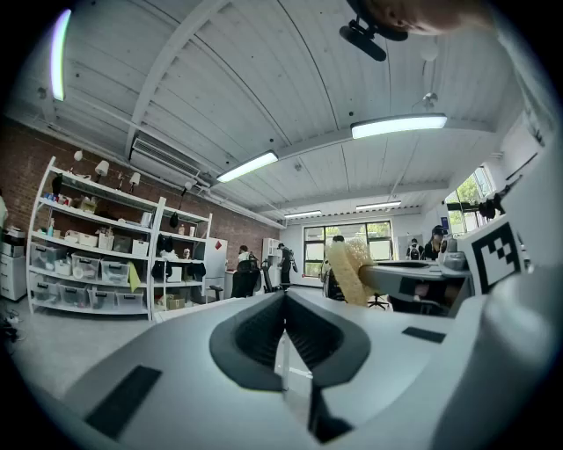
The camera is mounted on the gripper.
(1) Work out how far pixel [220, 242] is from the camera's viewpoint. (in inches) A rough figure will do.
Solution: approximately 108 inches
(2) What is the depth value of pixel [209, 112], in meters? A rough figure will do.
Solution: approximately 1.26 meters
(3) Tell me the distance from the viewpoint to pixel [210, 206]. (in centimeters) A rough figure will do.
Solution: approximately 320 centimeters
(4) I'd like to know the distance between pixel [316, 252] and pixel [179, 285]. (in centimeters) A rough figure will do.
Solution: approximately 446 centimeters
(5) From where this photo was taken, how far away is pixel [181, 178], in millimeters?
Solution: approximately 2156 millimeters
